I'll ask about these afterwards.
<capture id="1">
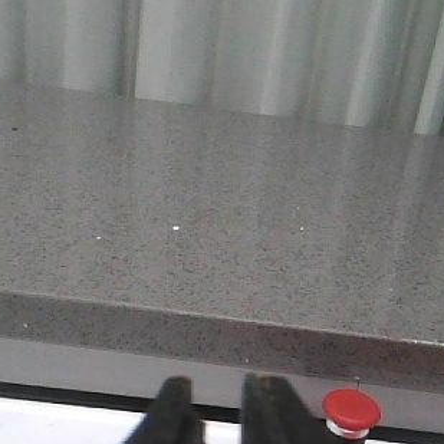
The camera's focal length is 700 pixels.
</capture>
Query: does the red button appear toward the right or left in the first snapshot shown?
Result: right
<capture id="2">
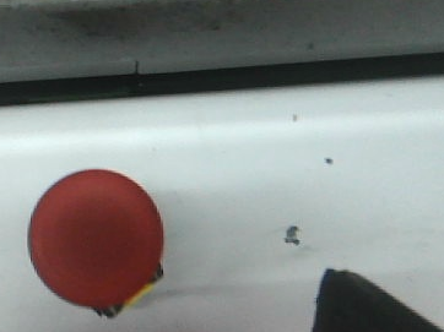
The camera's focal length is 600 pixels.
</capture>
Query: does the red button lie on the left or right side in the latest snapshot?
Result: left
